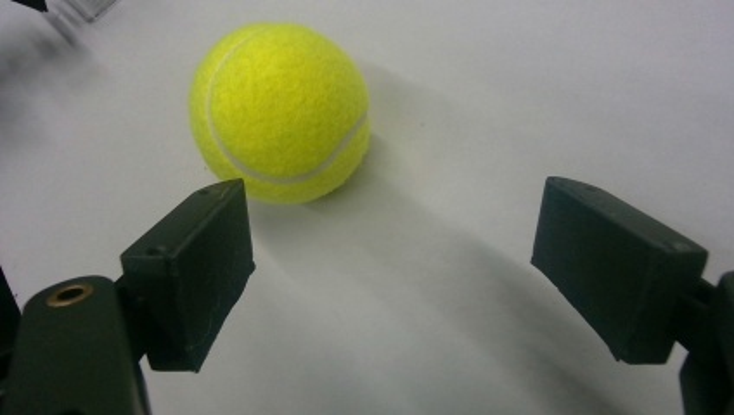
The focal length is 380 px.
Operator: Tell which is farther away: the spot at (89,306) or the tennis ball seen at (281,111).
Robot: The tennis ball seen at (281,111)
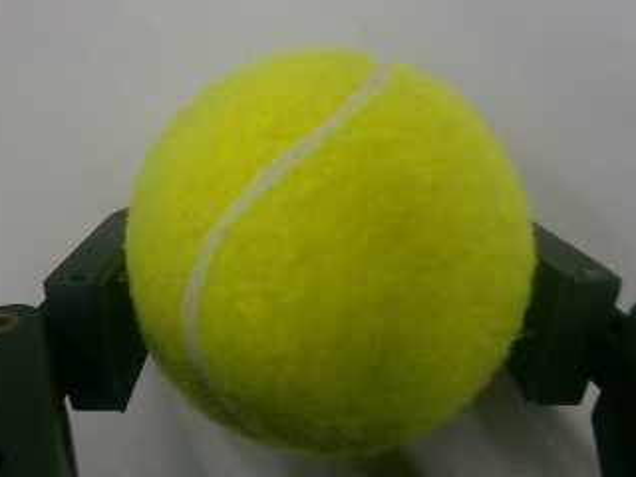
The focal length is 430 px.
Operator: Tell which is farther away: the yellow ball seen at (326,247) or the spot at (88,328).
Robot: The spot at (88,328)
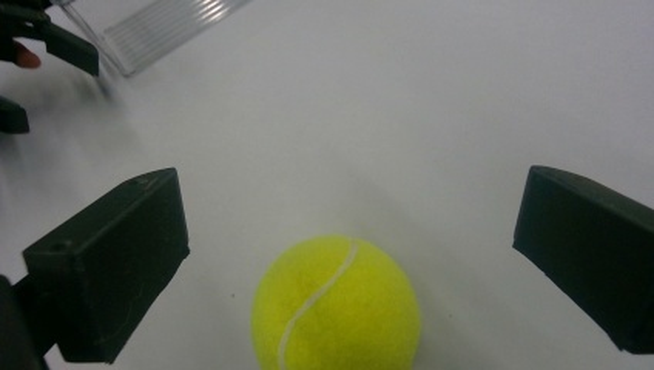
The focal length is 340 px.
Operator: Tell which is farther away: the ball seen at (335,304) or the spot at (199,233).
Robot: The spot at (199,233)
